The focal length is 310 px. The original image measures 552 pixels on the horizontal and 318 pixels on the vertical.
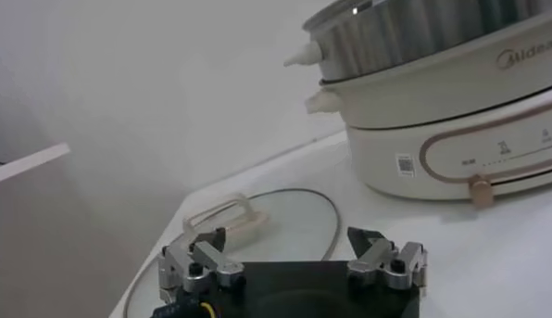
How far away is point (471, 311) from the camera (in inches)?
7.91

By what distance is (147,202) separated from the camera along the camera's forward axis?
77.4 cm

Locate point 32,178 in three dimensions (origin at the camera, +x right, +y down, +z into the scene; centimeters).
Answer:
(-61.5, 4.9, 74.9)

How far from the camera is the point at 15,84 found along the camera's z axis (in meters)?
0.681

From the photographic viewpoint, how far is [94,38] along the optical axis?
0.656 m

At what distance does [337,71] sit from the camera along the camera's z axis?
1.075ft

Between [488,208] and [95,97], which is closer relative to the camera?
[488,208]

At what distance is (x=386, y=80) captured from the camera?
0.908ft

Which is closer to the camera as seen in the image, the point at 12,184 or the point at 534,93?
the point at 534,93

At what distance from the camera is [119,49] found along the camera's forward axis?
0.665m

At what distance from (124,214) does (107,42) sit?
0.419 metres

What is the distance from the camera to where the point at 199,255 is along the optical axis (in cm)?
17.1

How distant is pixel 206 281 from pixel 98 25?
0.702m

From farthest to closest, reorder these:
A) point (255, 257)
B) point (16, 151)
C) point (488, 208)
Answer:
point (16, 151)
point (255, 257)
point (488, 208)

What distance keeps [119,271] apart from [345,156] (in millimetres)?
703

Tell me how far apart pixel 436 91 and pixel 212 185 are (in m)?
0.576

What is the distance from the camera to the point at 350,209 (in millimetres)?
377

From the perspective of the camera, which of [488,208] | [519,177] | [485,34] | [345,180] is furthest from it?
[345,180]

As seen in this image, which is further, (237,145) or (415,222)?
(237,145)

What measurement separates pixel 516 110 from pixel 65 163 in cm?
86.9

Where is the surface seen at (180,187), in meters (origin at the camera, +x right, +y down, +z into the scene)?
(-0.242, 0.072, 0.763)

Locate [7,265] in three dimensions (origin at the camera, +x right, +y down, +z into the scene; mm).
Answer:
(-748, 297, 822)

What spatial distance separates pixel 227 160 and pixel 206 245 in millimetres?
571
